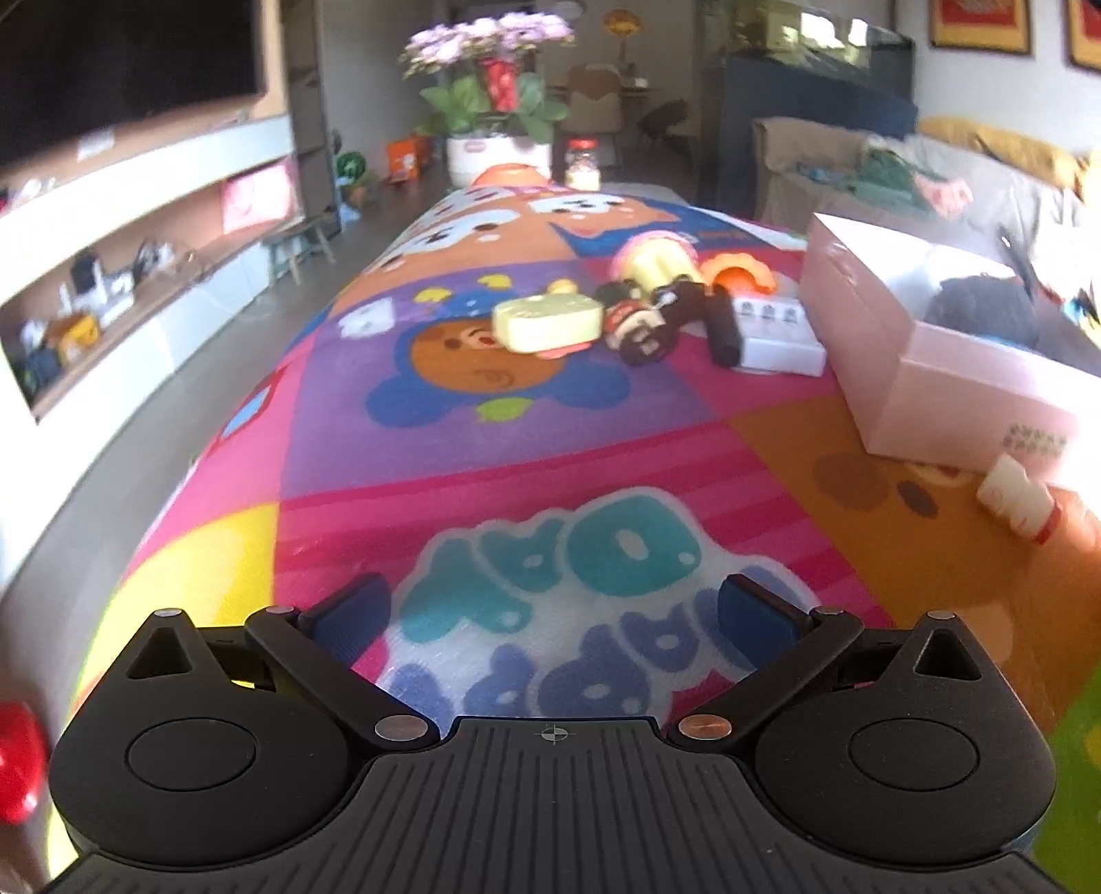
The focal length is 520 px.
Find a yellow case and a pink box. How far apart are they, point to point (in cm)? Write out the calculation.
Yellow case: pixel (547, 324), depth ≈ 25.2 cm
Pink box: pixel (949, 386), depth ≈ 16.9 cm
Offset across the image ≈ 17.4 cm
Depth offset = 25.2 − 16.9 = 8.3 cm
Total distance = √(offset across the image² + depth offset²) = √(17.4² + 8.3²) = 19.3 cm
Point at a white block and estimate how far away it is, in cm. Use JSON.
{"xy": [777, 338], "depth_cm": 25.7}
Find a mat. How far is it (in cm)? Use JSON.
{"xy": [482, 427], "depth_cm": 22.0}
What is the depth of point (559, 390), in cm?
24.3
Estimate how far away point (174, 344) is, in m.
1.35
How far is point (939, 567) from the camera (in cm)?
15.3
